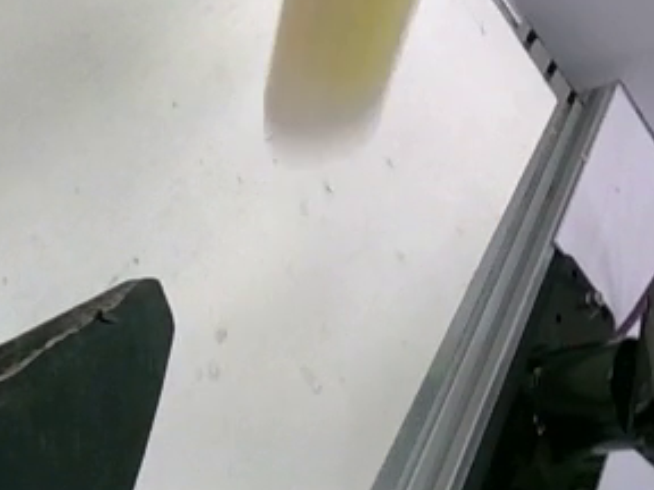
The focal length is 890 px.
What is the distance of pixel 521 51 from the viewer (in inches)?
23.62

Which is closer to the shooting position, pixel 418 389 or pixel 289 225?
pixel 289 225

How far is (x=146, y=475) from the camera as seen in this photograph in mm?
345

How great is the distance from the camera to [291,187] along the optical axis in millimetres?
427

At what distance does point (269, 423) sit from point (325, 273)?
0.08 meters

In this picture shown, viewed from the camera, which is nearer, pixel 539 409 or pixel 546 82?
pixel 539 409

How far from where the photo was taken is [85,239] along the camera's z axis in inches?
13.72

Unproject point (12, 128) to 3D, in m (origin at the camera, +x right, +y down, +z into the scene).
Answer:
(-0.114, -0.043, 0.339)

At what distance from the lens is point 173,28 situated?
39.9cm

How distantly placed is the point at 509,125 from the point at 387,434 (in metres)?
0.23

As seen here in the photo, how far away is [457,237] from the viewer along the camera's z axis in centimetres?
50.5

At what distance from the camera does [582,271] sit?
57.9cm

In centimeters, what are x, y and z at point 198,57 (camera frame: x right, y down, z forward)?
(-5.7, -8.4, 40.6)

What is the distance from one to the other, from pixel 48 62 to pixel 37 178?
0.05m

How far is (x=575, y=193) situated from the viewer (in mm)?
601

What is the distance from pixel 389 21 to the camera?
14.0cm

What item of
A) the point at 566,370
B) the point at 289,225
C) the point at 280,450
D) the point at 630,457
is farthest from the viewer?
the point at 630,457

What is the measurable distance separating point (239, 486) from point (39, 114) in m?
0.17

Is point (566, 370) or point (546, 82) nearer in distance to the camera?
point (566, 370)

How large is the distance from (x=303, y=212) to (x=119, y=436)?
0.30 m

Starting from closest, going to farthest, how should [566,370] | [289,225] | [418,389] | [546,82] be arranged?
[289,225] → [418,389] → [566,370] → [546,82]

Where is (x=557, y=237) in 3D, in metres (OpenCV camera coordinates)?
(0.150, -0.005, 0.569)

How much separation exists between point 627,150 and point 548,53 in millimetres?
100
